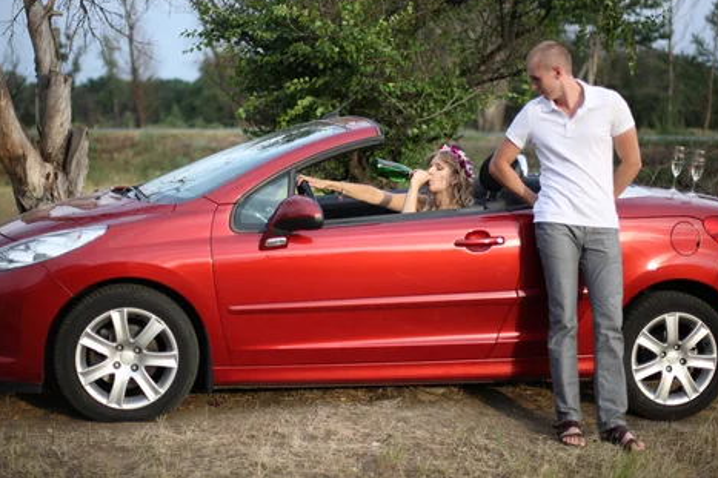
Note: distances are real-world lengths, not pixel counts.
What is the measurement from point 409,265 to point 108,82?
5027 cm

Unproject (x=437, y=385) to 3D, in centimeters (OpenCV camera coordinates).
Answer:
(45, 84, 614)

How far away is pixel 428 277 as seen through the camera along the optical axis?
5.36m

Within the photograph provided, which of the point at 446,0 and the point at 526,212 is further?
the point at 446,0

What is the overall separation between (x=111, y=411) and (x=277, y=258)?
3.65 ft

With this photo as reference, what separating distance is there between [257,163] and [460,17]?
9443 mm

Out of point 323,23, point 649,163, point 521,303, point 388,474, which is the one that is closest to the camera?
point 388,474

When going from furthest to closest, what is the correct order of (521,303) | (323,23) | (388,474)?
(323,23)
(521,303)
(388,474)

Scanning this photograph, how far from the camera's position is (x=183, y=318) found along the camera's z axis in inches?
205

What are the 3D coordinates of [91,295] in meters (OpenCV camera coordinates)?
(-1.29, 0.27, 5.17)

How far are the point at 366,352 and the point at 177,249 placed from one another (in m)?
1.09

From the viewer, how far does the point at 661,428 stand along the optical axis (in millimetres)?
5469

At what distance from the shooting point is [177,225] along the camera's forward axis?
5271 mm

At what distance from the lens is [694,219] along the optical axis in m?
5.59

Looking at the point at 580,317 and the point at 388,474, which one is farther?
the point at 580,317

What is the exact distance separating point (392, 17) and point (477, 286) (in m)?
7.98

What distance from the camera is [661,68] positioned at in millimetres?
45197

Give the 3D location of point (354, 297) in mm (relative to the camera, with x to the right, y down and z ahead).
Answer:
(-23, 292, 5337)

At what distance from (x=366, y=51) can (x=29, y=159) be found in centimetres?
414

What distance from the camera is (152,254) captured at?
17.0 feet

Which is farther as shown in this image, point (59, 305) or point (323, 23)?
point (323, 23)

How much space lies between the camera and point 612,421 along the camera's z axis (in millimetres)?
5133

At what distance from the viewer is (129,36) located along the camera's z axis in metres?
10.3
